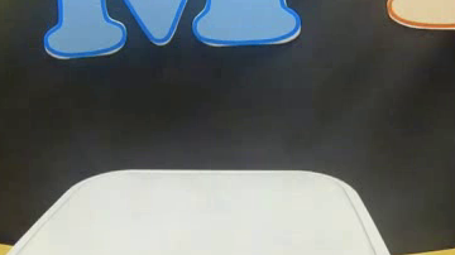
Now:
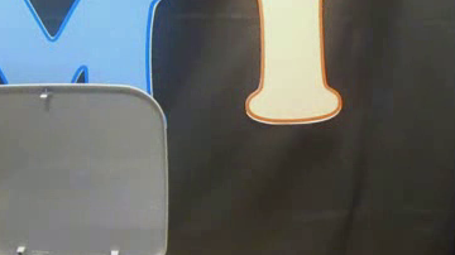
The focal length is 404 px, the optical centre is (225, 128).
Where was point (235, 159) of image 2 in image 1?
[373, 72]
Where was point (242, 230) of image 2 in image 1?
[382, 152]
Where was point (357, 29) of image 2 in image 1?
out of view
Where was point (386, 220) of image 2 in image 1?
out of view
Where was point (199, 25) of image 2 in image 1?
out of view
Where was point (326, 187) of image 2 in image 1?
out of view
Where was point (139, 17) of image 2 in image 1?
out of view
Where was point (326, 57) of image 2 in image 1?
out of view
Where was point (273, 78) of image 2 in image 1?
out of view
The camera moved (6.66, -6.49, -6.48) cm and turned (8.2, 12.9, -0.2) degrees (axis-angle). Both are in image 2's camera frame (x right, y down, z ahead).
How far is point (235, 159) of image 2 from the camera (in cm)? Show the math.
Same point in image 1: (373, 72)
Lens distortion: too large to triangulate
Depth by eye ≈ 59.6 cm
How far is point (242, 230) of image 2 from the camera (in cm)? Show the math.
Same point in image 1: (382, 152)
Lens distortion: too large to triangulate
Depth by eye ≈ 60.9 cm
